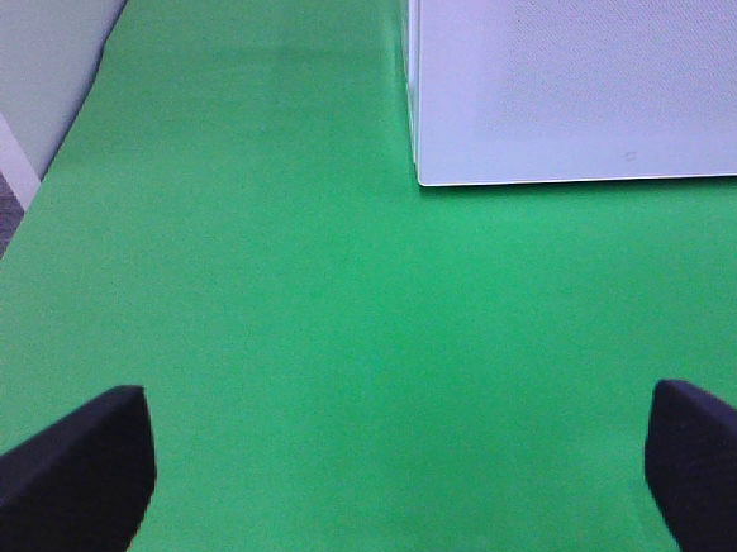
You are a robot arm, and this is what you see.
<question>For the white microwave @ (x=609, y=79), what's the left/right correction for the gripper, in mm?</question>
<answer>It comes to 157 millimeters to the right.</answer>
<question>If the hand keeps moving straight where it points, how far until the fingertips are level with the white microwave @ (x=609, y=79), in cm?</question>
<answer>Roughly 37.7 centimeters ahead of the tips.</answer>
